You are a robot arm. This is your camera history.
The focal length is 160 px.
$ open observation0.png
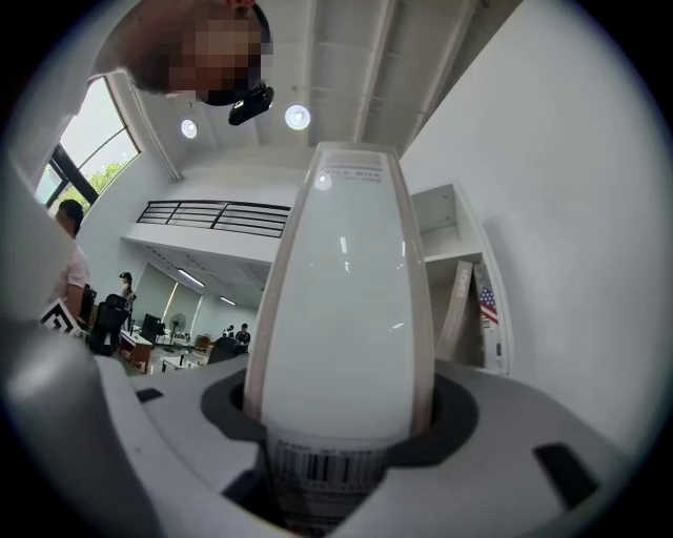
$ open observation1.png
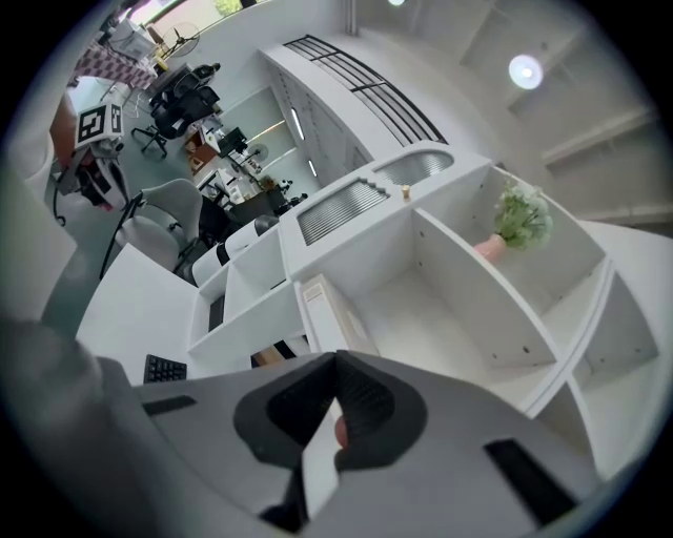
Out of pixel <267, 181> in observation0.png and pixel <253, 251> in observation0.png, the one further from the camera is pixel <267, 181> in observation0.png.
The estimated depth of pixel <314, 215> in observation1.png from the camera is 46 cm.
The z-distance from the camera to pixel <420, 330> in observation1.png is 40 cm.
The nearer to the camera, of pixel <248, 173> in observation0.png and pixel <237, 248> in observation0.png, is pixel <237, 248> in observation0.png.
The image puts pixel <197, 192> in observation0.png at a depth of 304 cm.
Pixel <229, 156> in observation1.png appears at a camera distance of 390 cm.
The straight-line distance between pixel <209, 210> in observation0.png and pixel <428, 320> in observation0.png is 428 cm.
